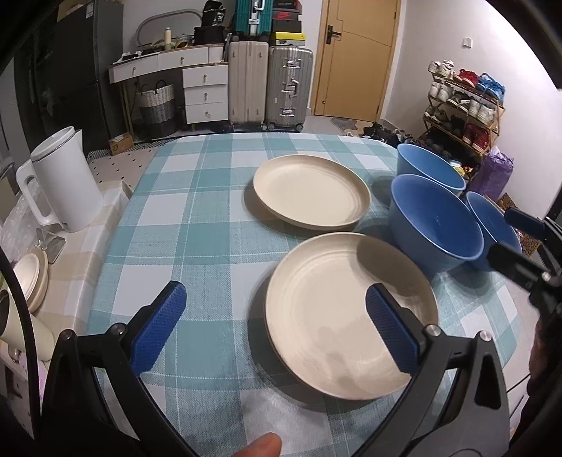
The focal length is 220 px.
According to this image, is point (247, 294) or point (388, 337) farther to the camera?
point (247, 294)

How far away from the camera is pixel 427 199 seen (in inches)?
13.59

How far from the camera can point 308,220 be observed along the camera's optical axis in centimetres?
36.2

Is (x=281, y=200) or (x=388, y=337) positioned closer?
(x=388, y=337)

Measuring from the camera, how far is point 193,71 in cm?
147.5

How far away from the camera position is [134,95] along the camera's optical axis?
175.7cm

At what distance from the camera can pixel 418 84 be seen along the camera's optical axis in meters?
1.898

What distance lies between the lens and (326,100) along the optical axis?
2503 millimetres

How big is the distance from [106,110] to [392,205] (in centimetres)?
244.1

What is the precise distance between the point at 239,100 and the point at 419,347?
2122 mm

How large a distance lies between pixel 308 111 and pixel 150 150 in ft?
6.566

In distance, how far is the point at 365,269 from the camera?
11.39 inches

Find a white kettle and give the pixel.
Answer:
(67, 183)

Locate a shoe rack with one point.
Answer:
(464, 105)

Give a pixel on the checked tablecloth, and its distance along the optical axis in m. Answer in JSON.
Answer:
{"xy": [197, 218], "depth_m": 0.351}

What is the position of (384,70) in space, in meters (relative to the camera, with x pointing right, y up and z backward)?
(1.525, 2.064, -2.180)

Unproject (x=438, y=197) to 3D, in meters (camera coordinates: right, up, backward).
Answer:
(0.319, 0.042, -0.332)

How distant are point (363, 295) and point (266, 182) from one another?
0.273 meters

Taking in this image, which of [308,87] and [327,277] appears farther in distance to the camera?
[308,87]

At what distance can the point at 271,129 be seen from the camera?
2.038 m
